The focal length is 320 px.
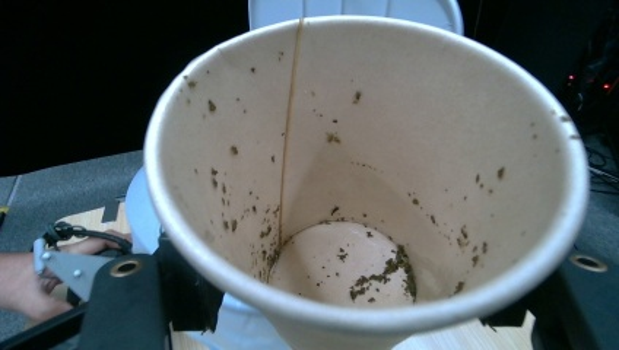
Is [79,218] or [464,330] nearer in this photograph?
[464,330]

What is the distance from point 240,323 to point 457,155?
0.163 meters

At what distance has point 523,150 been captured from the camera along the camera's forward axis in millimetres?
73

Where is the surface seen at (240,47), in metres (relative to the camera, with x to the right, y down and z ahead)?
(-0.019, -0.035, 0.087)

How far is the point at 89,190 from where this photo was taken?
1.462 meters

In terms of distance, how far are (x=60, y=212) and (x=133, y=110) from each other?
0.590m

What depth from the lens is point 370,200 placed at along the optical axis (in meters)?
0.146

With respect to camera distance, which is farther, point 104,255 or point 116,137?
point 116,137

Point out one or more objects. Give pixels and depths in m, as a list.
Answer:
- cup (365,181): 0.141 m

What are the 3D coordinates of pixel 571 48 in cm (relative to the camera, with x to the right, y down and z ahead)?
(99.3, -47.7, 119.2)

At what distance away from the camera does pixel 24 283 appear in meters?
0.311

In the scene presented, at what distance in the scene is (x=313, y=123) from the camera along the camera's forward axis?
0.120m

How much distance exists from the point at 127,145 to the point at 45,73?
0.367 metres

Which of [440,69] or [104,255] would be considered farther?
[104,255]

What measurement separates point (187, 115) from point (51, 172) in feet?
6.271

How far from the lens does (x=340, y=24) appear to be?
93 millimetres

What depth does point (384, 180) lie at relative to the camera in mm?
134

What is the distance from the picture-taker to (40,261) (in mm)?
305
